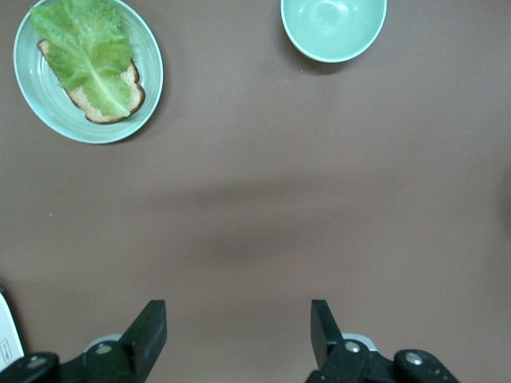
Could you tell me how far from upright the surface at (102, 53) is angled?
75°
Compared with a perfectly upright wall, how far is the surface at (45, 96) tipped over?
80°
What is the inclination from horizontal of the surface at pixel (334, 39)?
12°
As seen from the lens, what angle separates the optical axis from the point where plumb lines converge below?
12°
